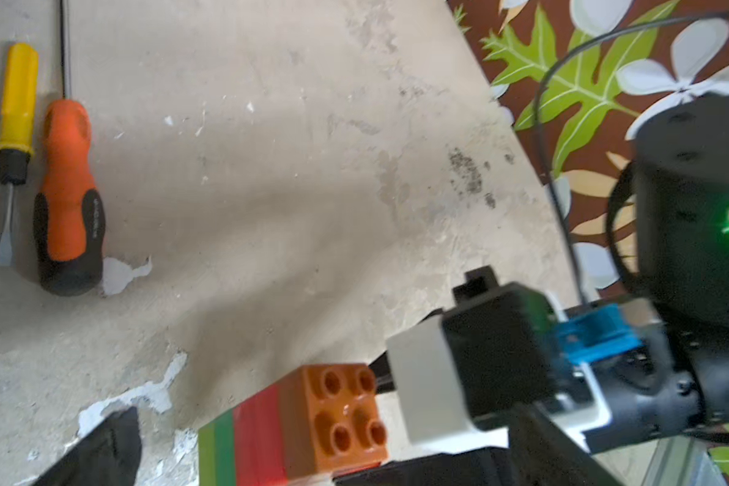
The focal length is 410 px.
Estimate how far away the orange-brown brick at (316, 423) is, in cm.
14.5
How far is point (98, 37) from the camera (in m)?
0.297
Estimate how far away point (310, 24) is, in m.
0.436
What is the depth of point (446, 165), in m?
0.473
